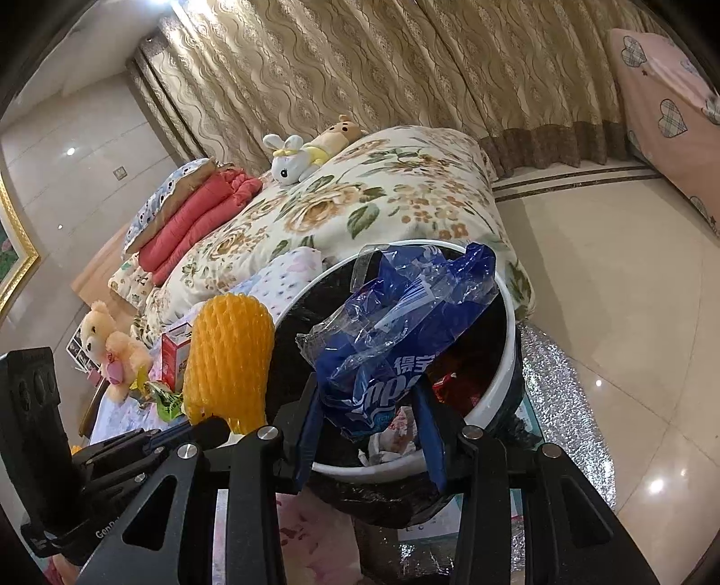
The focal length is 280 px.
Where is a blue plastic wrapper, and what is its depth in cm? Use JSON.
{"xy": [373, 348], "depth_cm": 10.4}
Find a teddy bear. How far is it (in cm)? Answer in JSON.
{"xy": [131, 352], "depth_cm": 44.7}
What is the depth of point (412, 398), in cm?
10.9
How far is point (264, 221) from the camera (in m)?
0.66
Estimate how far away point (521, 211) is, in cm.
100.4
